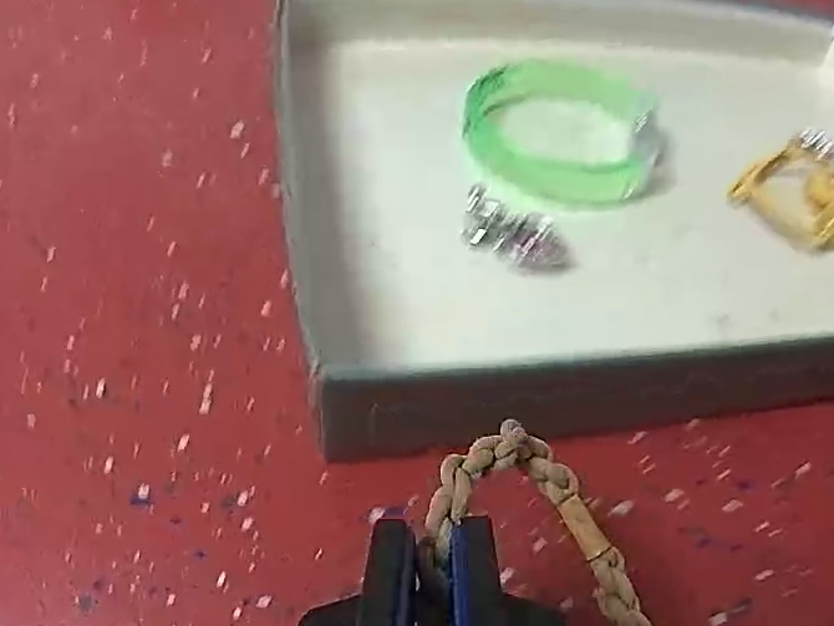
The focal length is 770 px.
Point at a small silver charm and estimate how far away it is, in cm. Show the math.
Position in the image: (528, 242)
Opposite edges: (466, 210), (569, 262)
Size in pixels = √((569 − 466)² + (262 − 210)²) = 115 px
Real size ≈ 3.1 cm
Distance from the camera = focal length × real size ÷ size in pixels = 770 × 3.1 ÷ 115 = 20.8 cm
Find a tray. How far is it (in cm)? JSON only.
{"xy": [687, 309], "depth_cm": 18.5}
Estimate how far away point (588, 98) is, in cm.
24.6
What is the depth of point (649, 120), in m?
0.241
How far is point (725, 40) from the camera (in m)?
0.290
